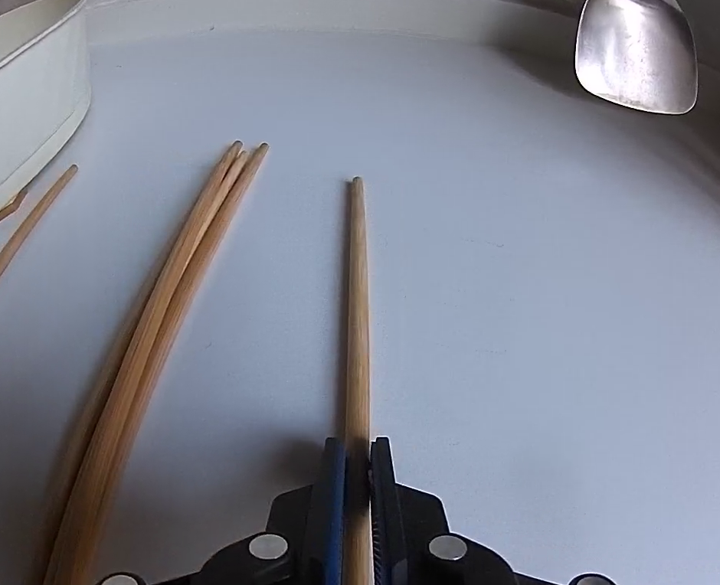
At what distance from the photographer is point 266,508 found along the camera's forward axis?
116 mm

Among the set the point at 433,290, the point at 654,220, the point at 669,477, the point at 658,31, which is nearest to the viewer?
the point at 669,477

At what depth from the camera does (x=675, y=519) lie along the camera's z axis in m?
0.110

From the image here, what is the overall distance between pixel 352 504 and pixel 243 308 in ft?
0.255

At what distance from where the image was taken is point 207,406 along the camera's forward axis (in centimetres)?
13.5

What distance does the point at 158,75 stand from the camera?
0.298m

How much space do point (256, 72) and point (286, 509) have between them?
0.934 feet

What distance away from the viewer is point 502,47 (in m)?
0.331

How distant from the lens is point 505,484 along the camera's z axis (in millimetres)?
121

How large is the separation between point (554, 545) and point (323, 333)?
0.320ft

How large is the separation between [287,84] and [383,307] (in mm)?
185

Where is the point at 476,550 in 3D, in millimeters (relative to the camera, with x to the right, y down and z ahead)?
(20, 43, 69)

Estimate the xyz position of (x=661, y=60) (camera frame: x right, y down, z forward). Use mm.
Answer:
(197, -159, 237)

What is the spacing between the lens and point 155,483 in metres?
0.119

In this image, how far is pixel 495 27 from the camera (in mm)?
321

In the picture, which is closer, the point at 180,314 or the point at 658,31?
the point at 180,314

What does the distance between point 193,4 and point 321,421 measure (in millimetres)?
393

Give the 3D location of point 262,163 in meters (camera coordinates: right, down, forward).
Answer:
(-0.046, -0.062, 0.216)

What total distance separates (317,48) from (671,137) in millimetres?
258

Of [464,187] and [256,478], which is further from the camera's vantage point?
[464,187]

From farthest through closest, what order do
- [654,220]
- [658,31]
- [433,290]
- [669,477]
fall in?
[658,31] > [654,220] > [433,290] > [669,477]

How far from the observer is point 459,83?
0.278 metres
